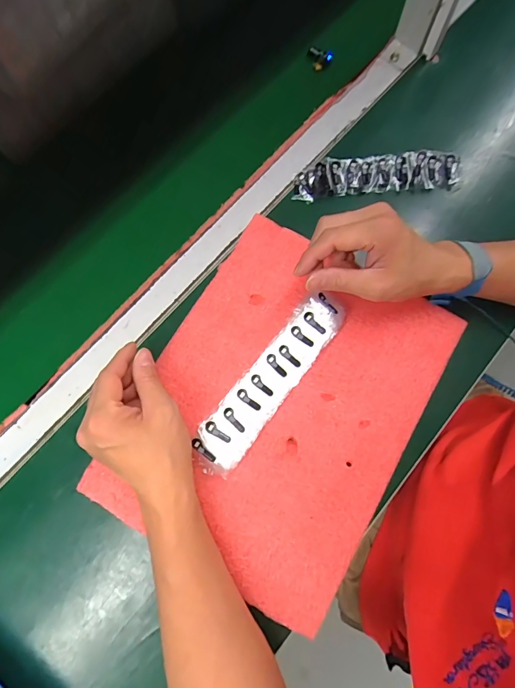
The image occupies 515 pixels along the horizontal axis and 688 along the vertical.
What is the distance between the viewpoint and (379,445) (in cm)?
37.6

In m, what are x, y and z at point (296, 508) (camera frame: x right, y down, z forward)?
(0.037, 0.158, 0.361)

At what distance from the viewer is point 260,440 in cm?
37.7

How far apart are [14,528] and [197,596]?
0.210m

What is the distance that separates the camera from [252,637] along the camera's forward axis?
0.315 meters

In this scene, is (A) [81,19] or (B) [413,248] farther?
(A) [81,19]

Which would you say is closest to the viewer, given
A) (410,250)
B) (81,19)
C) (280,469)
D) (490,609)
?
(490,609)

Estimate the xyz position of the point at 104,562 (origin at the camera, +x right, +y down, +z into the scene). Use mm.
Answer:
(-148, 211, 363)

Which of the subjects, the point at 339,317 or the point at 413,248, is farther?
the point at 339,317

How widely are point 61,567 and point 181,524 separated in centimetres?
15.2

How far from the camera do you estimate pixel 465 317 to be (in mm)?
406

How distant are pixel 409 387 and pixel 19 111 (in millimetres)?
558

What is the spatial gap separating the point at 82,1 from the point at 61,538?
554 mm

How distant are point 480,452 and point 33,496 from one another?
0.459 m

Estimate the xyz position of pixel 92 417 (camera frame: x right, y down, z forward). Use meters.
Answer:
(-0.134, 0.060, 0.305)

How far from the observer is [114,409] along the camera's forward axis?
1.006 ft

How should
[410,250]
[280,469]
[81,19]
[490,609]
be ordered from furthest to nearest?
[81,19], [280,469], [410,250], [490,609]

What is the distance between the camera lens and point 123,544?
1.206ft

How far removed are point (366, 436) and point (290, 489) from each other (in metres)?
0.092

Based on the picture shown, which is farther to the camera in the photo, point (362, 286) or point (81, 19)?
point (81, 19)

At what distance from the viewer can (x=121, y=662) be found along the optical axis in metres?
0.343

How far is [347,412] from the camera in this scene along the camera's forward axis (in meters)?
0.383

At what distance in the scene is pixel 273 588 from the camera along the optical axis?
34.5 cm
